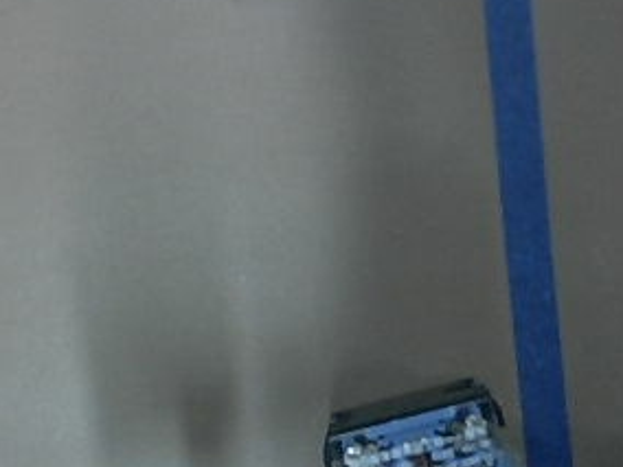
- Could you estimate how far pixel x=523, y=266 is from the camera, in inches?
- It's about 8.7 inches away.
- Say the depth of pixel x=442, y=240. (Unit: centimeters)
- That's 22.2 centimeters.
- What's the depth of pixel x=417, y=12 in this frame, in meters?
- The depth is 0.223 meters.
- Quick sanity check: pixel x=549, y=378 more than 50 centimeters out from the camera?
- no
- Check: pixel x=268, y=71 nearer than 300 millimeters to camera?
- yes
